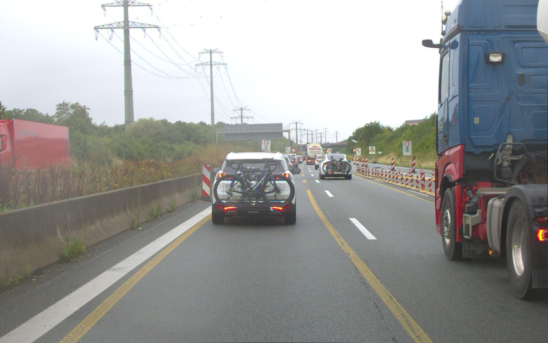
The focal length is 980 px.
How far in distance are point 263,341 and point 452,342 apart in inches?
61.3

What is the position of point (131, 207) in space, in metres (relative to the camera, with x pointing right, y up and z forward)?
(-2.82, -0.77, 19.56)

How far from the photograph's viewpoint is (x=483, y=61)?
12.6 m

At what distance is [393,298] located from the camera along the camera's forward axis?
34.3ft

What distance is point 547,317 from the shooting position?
9133 millimetres

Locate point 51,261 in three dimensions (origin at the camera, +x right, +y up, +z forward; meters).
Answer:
(-2.88, -1.22, 12.76)

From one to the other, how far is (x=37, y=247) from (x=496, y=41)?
253 inches

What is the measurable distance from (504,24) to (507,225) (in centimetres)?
304

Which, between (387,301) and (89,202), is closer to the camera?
(387,301)

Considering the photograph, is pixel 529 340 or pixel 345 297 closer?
pixel 529 340

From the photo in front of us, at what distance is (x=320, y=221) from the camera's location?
2218 cm

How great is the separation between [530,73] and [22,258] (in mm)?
6754

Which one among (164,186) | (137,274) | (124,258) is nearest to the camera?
(137,274)

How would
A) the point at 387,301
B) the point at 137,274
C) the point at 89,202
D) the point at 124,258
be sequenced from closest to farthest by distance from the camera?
the point at 387,301, the point at 137,274, the point at 124,258, the point at 89,202

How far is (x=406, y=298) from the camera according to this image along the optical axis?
10250 mm

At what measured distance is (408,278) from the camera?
1214 cm

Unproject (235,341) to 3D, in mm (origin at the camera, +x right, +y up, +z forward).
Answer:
(-305, -1422, 8084)

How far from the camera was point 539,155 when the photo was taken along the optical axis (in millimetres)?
13409

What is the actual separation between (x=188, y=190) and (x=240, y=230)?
10.2 metres

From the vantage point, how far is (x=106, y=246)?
15943 millimetres

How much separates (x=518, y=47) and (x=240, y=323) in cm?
589

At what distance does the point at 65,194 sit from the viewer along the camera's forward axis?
50.0ft

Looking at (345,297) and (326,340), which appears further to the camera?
(345,297)
